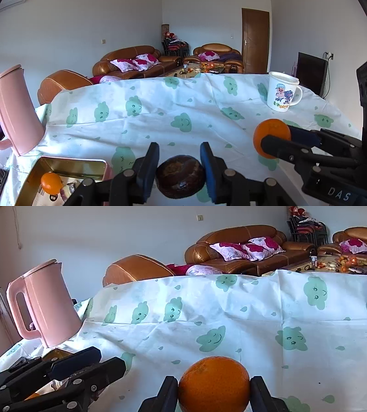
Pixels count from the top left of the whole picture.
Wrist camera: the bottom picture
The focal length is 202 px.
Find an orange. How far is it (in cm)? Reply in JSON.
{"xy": [214, 392], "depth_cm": 10.5}
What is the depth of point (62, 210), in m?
1.559
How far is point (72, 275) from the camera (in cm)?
191.9
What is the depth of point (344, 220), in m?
2.934
